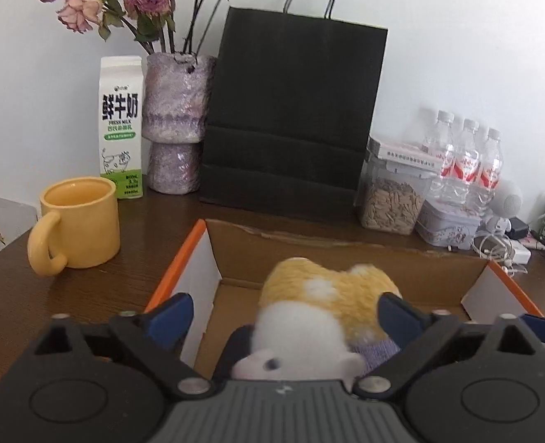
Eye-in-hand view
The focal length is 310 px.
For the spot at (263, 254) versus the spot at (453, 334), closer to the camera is the spot at (453, 334).
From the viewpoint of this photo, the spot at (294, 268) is 210 millimetres away.
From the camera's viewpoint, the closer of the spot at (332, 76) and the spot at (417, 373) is the spot at (417, 373).
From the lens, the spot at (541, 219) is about 551 millimetres away.
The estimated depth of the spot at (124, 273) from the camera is 309 millimetres.
